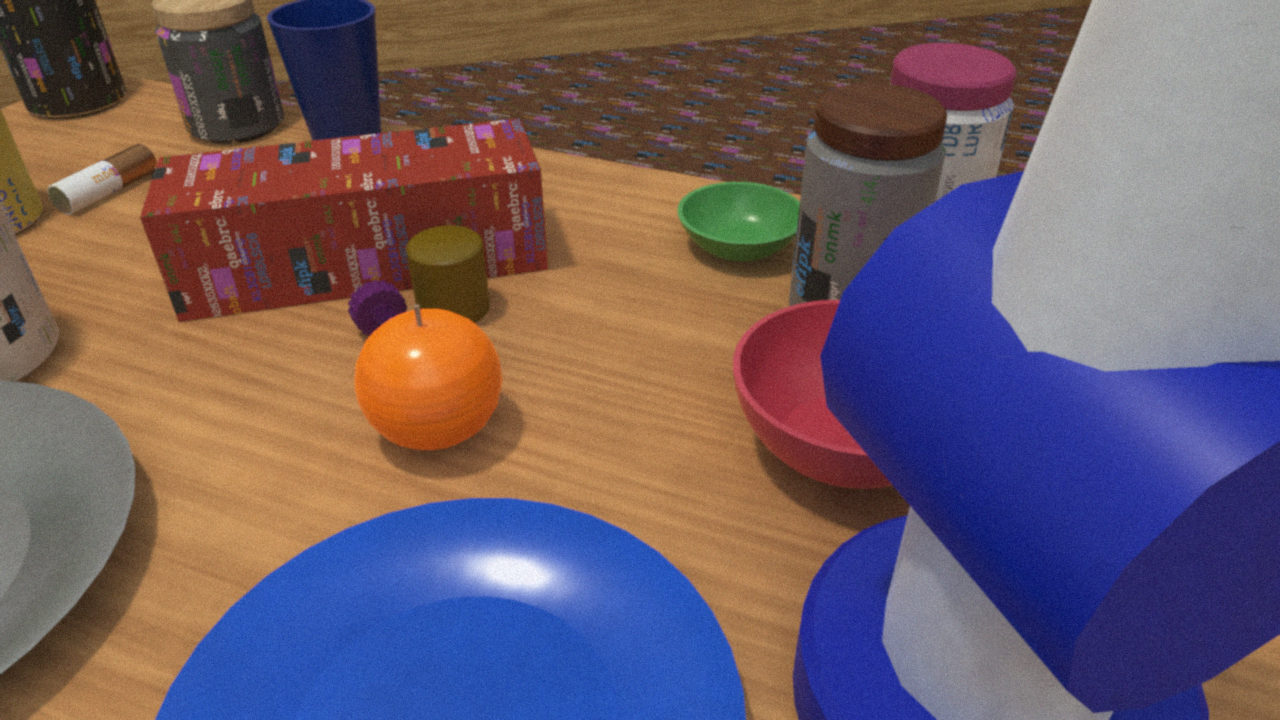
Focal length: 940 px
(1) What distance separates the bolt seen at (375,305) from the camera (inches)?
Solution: It's roughly 19.4 inches from the lens.
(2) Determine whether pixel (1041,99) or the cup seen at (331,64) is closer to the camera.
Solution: The cup seen at (331,64) is closest.
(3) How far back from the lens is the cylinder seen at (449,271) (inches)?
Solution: It's roughly 19.2 inches from the lens.
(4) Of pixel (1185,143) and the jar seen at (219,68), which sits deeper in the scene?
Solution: It would be the jar seen at (219,68).
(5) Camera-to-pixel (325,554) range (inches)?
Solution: It's roughly 14.5 inches from the lens.
